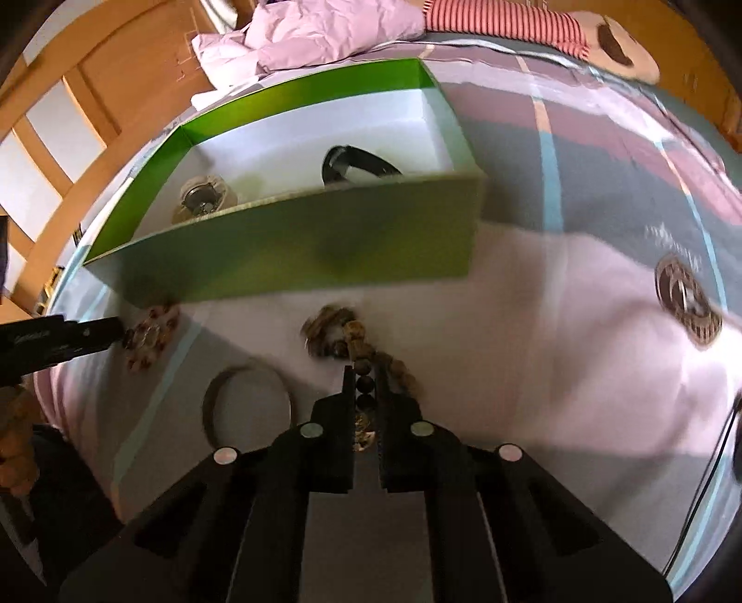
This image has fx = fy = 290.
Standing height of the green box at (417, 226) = 7 cm.
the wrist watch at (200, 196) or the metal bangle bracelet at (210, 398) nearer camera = The metal bangle bracelet.
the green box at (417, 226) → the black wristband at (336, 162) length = 10 cm.
